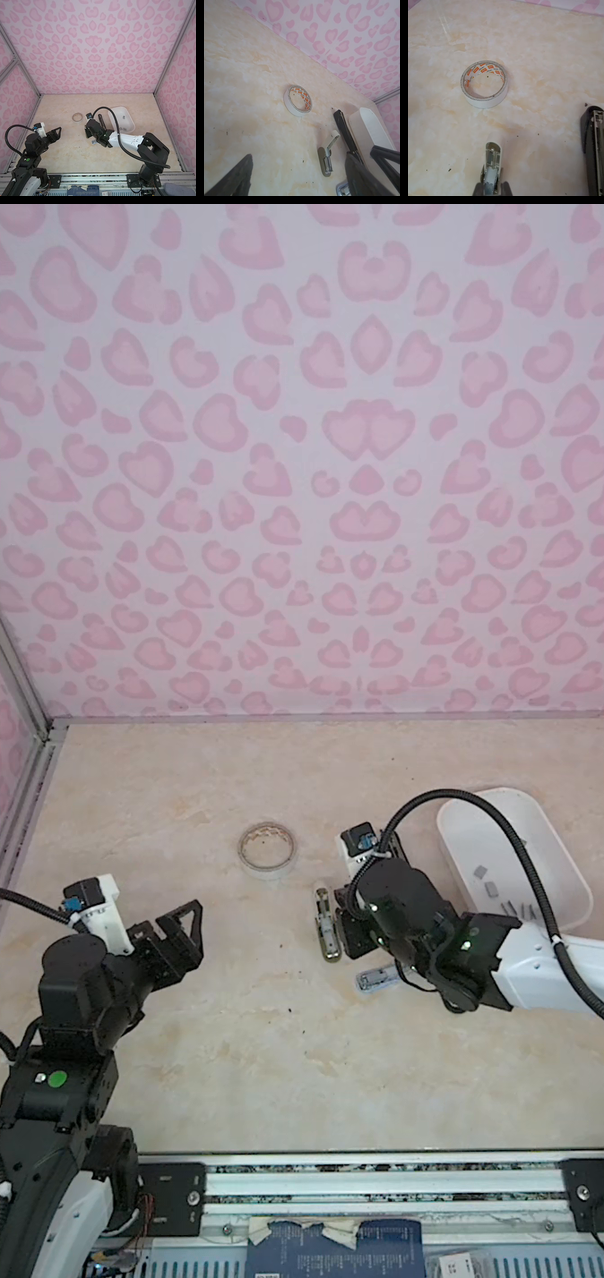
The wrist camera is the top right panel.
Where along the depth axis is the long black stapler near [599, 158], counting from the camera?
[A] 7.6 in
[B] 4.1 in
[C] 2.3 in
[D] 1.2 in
A
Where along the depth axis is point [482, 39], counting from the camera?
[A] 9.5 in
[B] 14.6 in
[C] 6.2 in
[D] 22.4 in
B
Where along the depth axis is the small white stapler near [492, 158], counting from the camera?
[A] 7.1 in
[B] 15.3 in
A
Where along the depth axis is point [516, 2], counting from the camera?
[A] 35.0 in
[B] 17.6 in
B
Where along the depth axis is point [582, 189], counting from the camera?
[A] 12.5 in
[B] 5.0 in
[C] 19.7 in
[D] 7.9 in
D
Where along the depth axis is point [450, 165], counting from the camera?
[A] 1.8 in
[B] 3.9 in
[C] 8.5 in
C
